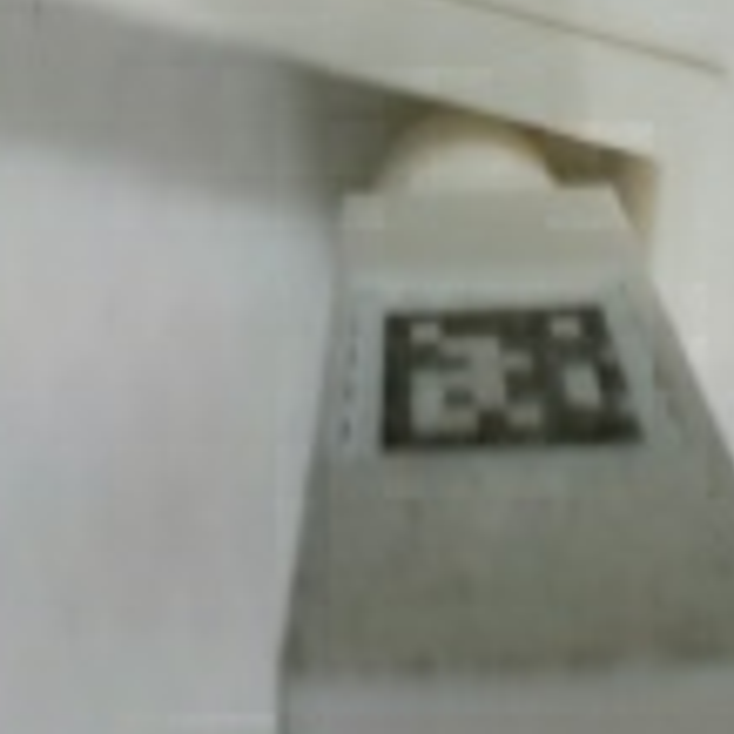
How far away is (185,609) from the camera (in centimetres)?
15.8

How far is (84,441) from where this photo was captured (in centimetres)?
15.5

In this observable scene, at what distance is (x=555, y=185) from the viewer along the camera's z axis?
0.126 meters

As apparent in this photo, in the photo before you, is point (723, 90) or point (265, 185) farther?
point (265, 185)

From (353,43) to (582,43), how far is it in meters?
0.026

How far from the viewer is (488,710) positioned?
0.063 m

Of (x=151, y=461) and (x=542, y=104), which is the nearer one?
(x=542, y=104)

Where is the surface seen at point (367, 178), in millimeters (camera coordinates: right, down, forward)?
(0, -15, 147)

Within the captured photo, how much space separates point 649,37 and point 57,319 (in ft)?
0.277

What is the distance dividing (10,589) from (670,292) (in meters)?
0.096

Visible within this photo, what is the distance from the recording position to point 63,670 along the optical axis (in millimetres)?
160

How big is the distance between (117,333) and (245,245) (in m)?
0.019

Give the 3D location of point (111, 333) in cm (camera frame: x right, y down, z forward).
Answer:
(-3.6, -0.3, 15.2)

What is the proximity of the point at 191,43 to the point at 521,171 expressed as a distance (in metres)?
0.048

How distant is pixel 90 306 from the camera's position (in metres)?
0.152

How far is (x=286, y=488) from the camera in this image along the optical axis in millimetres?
155

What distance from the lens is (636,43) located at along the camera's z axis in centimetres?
11.8

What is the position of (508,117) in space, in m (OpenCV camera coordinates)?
(0.016, -0.016, 0.122)

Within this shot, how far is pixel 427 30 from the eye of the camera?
0.119 meters

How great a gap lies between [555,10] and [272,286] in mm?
50
